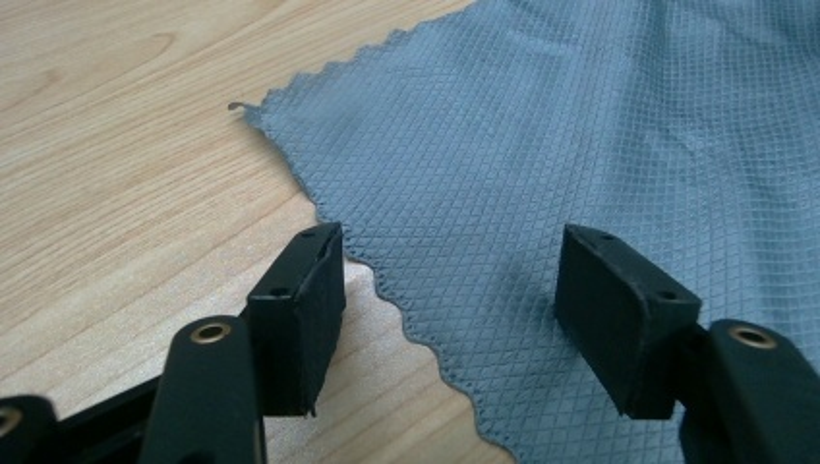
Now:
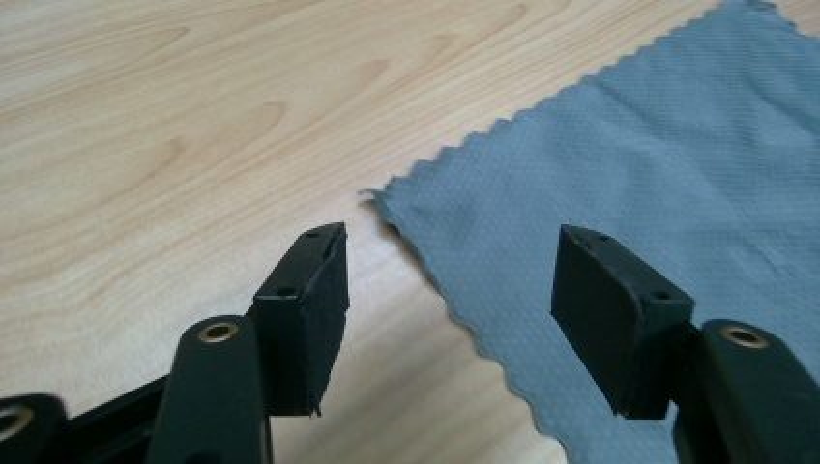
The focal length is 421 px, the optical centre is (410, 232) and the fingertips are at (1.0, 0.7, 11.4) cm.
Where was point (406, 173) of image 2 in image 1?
[285, 86]
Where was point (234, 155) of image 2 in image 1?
[112, 81]
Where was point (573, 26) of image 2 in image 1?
out of view
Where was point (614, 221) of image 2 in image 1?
[518, 123]
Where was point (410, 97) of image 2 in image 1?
[309, 22]
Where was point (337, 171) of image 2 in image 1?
[219, 90]
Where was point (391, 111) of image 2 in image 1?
[287, 35]
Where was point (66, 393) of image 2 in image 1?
out of view
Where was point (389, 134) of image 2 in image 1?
[280, 55]
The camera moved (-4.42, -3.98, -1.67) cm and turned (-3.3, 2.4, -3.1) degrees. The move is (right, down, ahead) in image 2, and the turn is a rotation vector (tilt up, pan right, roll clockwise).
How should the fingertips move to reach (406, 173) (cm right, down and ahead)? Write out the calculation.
In image 1: (285, 86)
Lens distortion: small
Without the rotation = (285, 86) rotated by (3.3, -2.4, 3.1) degrees = (272, 49)
Shift in x = 272 − 406 = -134 px
Pixels from centre = 272 − 410 = -138 px
Depth = (focal length × move right − pixels from centre × move ahead) ÷ shift = (421 × (-4.42) − (-138) × (-1.67)) ÷ (-134) = (-1860.82 − 230.46) ÷ (-134) = -2091.28 ÷ (-134) = 15.6 cm
Right of the camera = (x − centre x) × depth ÷ focal length = (406 − 410) × 15.6 ÷ 421 = -0.1 cm
Down from the camera = (y − centre y) × depth ÷ focal length = (173 − 232) × 15.6 ÷ 421 = -2.2 cm
Offset = (right, down, depth) − fingertips = (-0.1, -2.2, 15.6) − (1.0, 0.7, 11.4) = (-1.1, -2.9, 4.2) cm
If I closed now, would that point be between the fingertips? no
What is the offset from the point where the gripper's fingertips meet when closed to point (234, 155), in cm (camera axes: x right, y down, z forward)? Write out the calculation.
In image 1: (112, 81)
Lens distortion: small
Without the rotation = (112, 81) rotated by (3.3, -2.4, 3.1) degrees = (87, 30)
Shift in x = 87 − 234 = -147 px
Pixels from centre = 87 − 410 = -323 px
Depth = (focal length × move right − pixels from centre × move ahead) ÷ shift = (421 × (-4.42) − (-323) × (-1.67)) ÷ (-147) = (-1860.82 − 539.41) ÷ (-147) = -2400.23 ÷ (-147) = 16.3 cm
Right of the camera = (x − centre x) × depth ÷ focal length = (234 − 410) × 16.3 ÷ 421 = -6.8 cm
Down from the camera = (y − centre y) × depth ÷ focal length = (155 − 232) × 16.3 ÷ 421 = -3.0 cm
Offset = (right, down, depth) − fingertips = (-6.8, -3.0, 16.3) − (1.0, 0.7, 11.4) = (-7.8, -3.7, 4.9) cm
If I closed now, would that point be between the fingertips? no
